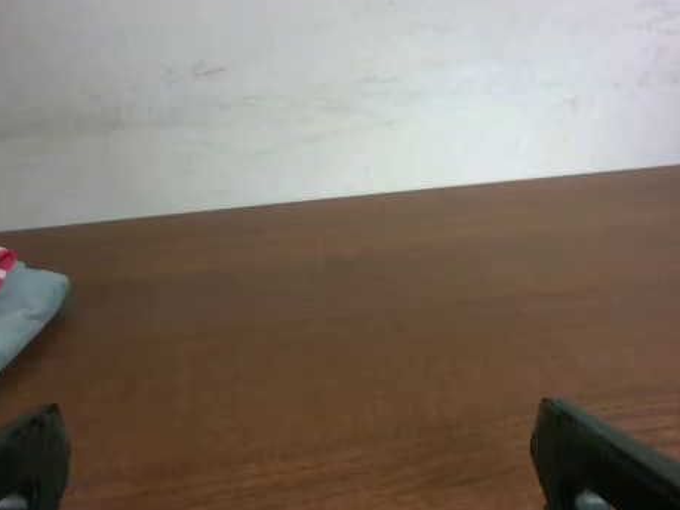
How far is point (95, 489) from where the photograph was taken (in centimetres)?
27.1

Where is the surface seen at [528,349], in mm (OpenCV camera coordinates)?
(141, 71, 374)

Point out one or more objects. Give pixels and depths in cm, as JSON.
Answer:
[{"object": "pale wall", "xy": [302, 91], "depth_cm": 56.6}]

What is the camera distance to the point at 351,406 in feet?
1.072

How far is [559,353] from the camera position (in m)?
0.369

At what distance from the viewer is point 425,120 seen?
0.609 m

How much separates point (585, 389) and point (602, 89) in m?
0.446

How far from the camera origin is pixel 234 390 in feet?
1.114

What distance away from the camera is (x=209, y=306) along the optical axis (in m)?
0.429

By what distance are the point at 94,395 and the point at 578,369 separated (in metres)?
0.349

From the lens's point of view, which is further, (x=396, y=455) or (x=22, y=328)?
(x=22, y=328)

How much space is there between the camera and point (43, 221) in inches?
23.13

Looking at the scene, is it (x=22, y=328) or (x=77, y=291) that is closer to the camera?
(x=22, y=328)

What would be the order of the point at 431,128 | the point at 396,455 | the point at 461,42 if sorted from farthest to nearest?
the point at 431,128
the point at 461,42
the point at 396,455

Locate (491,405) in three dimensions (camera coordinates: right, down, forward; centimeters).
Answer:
(9.9, 10.0, 32.6)

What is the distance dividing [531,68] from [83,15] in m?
0.516

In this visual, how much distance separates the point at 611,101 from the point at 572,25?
0.116 metres

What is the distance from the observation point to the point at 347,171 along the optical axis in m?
0.623
